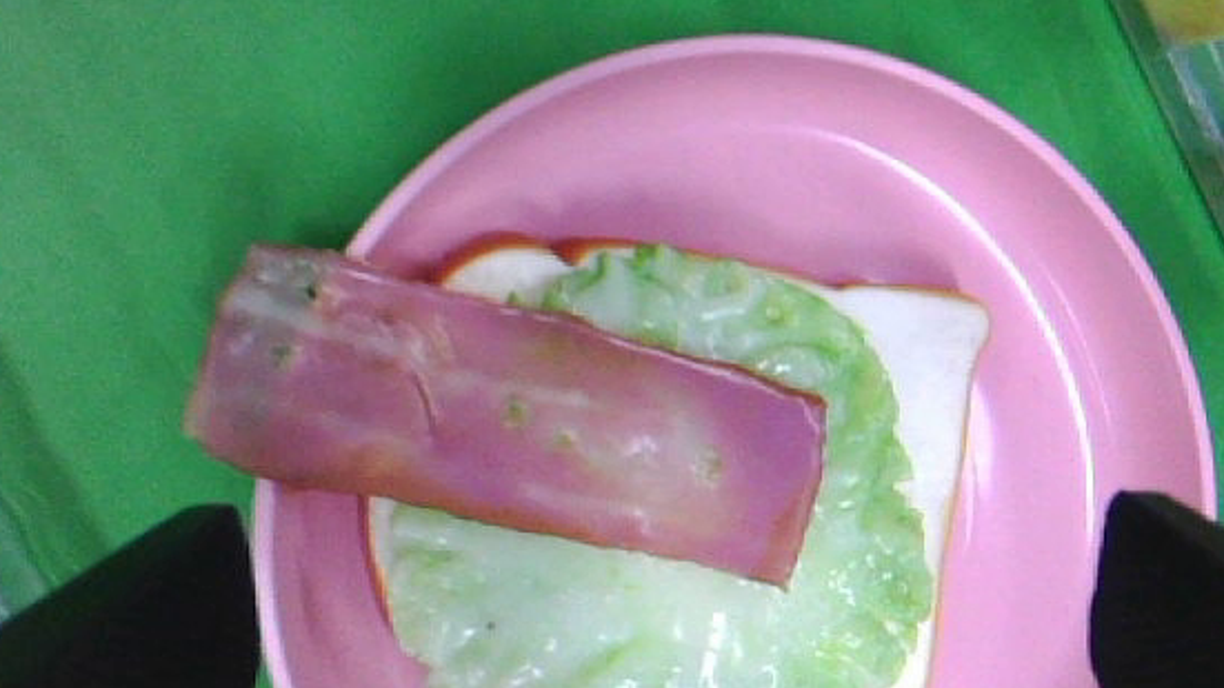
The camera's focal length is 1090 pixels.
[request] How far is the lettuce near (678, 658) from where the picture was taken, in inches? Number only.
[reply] 9.1
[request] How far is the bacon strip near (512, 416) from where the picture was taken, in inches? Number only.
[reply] 8.6
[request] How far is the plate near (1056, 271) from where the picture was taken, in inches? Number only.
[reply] 10.3
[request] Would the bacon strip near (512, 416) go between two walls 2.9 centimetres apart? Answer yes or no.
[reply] no
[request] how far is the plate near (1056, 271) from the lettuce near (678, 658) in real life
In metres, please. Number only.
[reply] 0.125
